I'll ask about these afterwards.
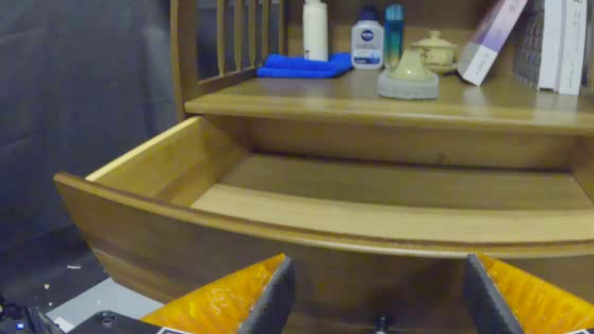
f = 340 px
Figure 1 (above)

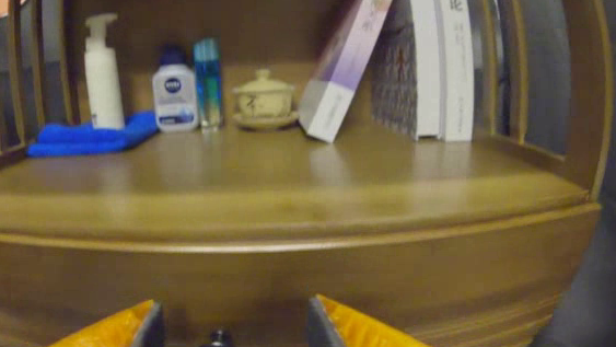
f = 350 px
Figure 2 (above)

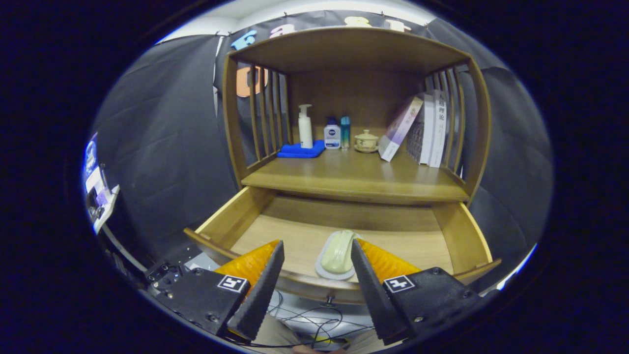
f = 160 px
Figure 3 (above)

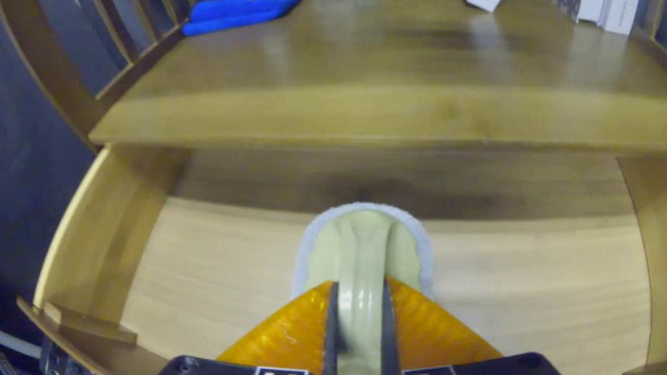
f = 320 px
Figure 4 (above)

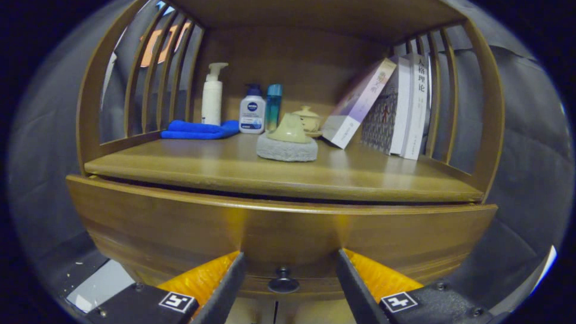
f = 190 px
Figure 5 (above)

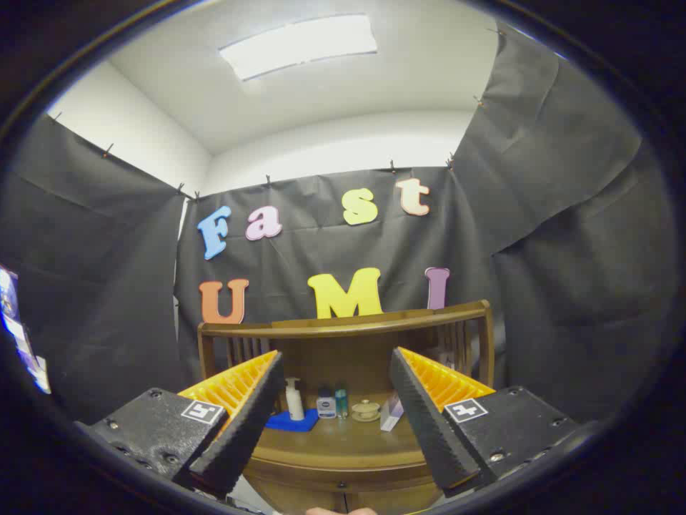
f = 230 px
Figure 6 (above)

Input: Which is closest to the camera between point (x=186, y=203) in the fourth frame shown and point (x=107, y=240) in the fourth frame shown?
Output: point (x=107, y=240) in the fourth frame shown
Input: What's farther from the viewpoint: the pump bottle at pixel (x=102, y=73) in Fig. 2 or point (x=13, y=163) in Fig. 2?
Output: pump bottle at pixel (x=102, y=73) in Fig. 2
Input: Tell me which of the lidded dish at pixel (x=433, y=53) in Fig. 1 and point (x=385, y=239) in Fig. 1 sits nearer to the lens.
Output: point (x=385, y=239) in Fig. 1
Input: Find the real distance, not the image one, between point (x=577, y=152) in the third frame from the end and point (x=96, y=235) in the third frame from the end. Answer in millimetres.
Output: 372
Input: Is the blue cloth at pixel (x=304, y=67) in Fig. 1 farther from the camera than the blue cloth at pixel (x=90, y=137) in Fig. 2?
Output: yes
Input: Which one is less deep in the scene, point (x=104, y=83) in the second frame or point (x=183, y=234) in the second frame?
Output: point (x=183, y=234) in the second frame
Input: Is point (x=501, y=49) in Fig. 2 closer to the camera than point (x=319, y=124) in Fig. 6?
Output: yes
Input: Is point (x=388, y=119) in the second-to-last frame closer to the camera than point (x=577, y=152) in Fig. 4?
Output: no
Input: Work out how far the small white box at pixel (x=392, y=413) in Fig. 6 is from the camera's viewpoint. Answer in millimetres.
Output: 459
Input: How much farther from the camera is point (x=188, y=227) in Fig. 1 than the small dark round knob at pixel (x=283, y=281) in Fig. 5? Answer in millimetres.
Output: 77
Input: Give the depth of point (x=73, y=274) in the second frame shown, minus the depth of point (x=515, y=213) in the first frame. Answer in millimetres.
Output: -170
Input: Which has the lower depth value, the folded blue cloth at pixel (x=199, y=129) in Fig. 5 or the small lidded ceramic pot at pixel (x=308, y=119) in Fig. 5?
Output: folded blue cloth
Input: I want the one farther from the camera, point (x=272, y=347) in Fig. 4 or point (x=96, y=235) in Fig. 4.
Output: point (x=96, y=235) in Fig. 4
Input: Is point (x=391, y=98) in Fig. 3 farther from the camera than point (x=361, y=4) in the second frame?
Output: yes
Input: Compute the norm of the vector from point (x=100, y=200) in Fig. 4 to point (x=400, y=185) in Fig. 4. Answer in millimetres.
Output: 282
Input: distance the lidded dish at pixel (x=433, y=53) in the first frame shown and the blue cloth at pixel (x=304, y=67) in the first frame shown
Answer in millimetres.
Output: 222
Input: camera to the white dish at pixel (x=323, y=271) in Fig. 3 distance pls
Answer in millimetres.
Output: 226
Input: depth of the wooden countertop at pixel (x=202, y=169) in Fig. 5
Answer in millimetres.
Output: 160
